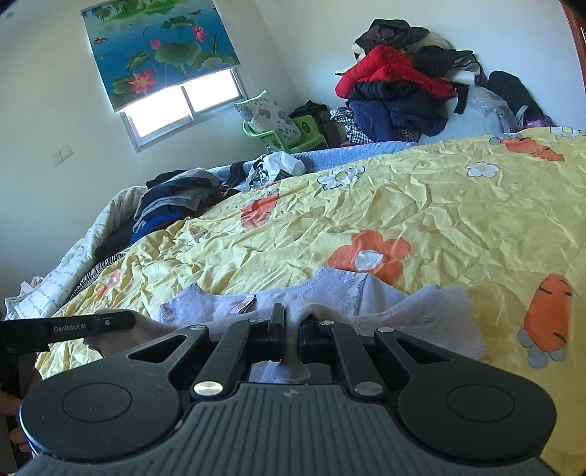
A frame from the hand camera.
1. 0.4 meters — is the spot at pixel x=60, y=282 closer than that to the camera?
no
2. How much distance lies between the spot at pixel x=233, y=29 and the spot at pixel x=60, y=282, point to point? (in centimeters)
253 centimeters
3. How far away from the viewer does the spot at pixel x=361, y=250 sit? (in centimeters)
30 centimeters
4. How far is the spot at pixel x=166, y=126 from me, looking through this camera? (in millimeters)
1882 millimeters
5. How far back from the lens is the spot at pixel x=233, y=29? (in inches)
77 inches
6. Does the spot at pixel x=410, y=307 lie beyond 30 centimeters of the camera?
no
